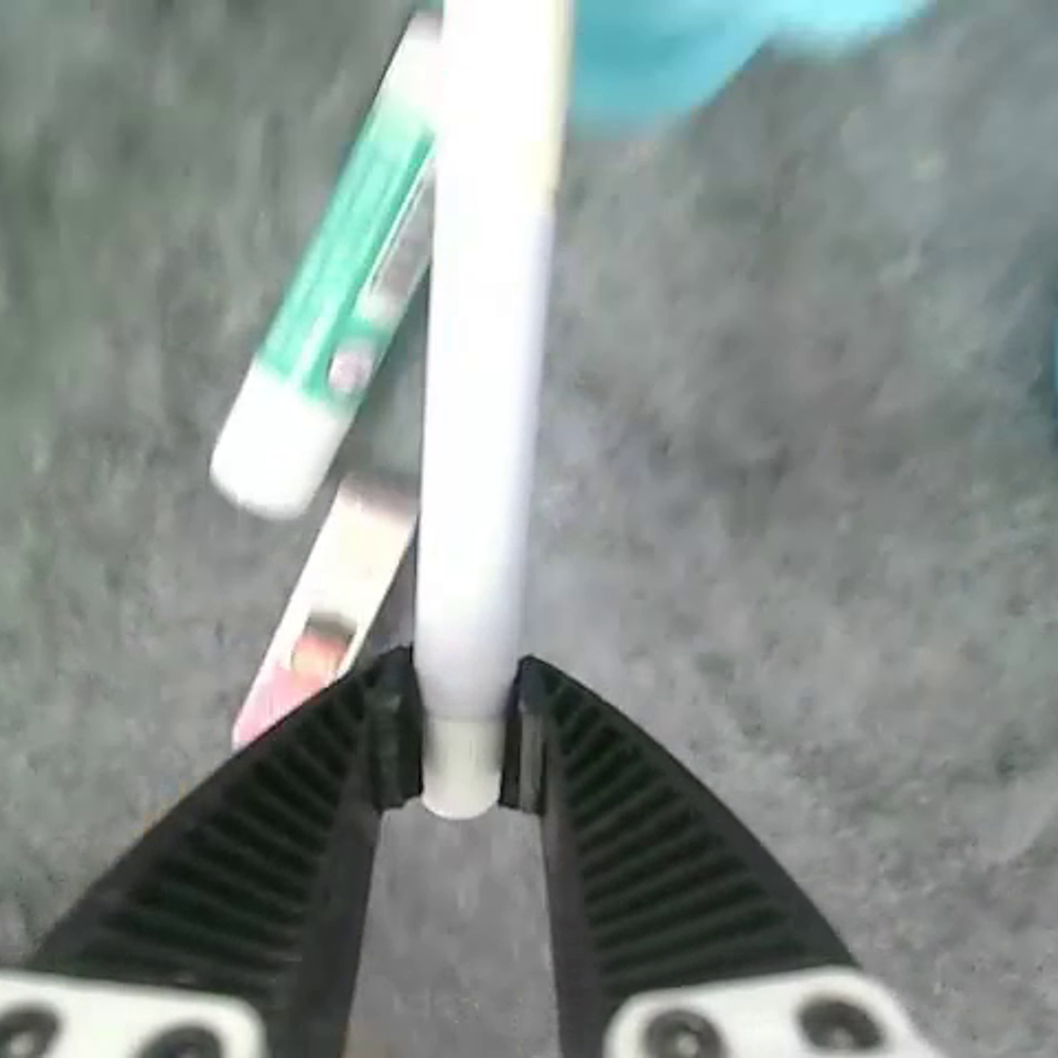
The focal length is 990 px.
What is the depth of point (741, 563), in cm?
20.5
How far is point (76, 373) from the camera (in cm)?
18.9
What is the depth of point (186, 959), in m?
0.08
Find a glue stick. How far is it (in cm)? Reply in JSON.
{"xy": [364, 265], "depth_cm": 16.7}
